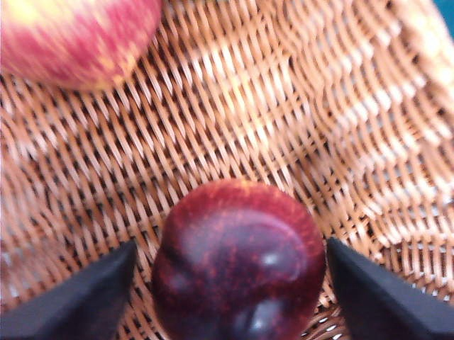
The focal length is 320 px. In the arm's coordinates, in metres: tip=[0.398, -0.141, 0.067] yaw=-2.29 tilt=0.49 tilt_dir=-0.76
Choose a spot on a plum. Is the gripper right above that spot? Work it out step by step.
Plum: pixel (239, 261)
Going straight down, the gripper lands at: (235, 247)
Gap right in the image ≈ 0.001 m
Gap up in the image ≈ 0.000 m
Image right, in the arm's axes = (cos(yaw), sin(yaw)) = (cos(-2.29), sin(-2.29)) = (-0.659, -0.752)
Image up, in the arm's axes = (-sin(yaw), cos(yaw)) = (0.752, -0.659)
Move = gap right × image right + gap up × image up = 0.001 × (-0.659, -0.752) + 0.000 × (0.752, -0.659) = (-0.001, -0.001) m
New position = tip + move = (0.398, -0.141) + (-0.001, -0.001) = (0.397, -0.142) m
Length of the move = √((-0.001)² + (-0.001)²) = 0.001 m
Lined up (within 0.02 m)? 0.001 < 0.02, so yes
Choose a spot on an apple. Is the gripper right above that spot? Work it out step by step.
Apple: pixel (74, 40)
Going straight down, the gripper lands at: (235, 247)
Gap right in the image ≈ -0.049 m
Gap up in the image ≈ 0.067 m
Image right, in the arm's axes = (cos(yaw), sin(yaw)) = (cos(-2.29), sin(-2.29)) = (-0.659, -0.752)
Image up, in the arm's axes = (-sin(yaw), cos(yaw)) = (0.752, -0.659)
Move = gap right × image right + gap up × image up = -0.049 × (-0.659, -0.752) + 0.067 × (0.752, -0.659) = (0.083, -0.007) m
New position = tip + move = (0.398, -0.141) + (0.083, -0.007) = (0.481, -0.148) m
Length of the move = √(0.083² + (-0.007)²) = 0.083 m
Lined up (within 0.02 m)? 0.083 ≥ 0.02, so no
